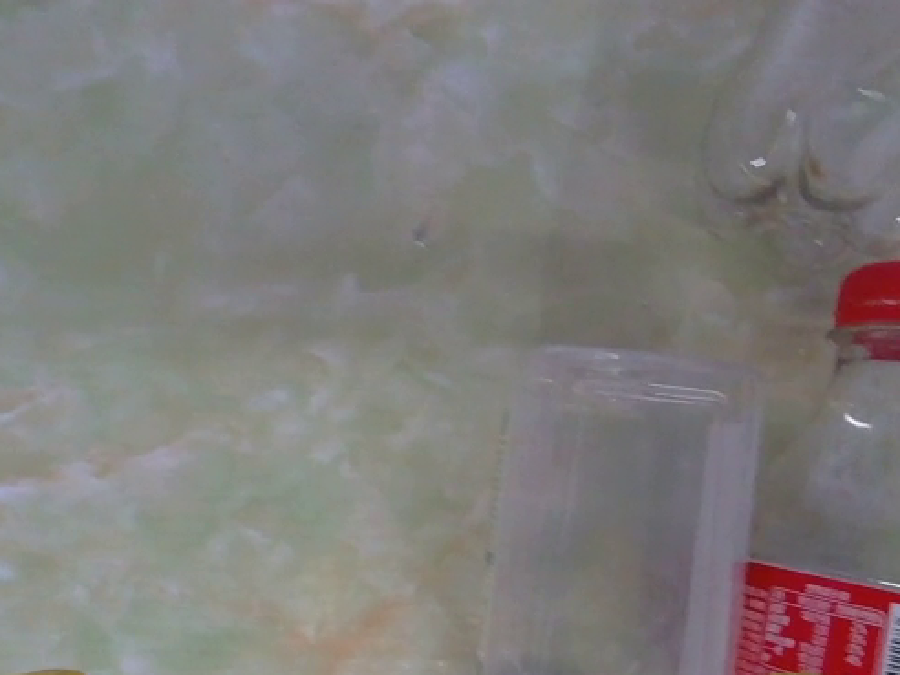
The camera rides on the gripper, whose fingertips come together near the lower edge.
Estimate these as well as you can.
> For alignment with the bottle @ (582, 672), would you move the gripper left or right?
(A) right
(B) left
(A) right
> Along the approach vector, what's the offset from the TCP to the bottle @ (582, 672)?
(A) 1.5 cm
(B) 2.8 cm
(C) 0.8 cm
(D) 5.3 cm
(D) 5.3 cm
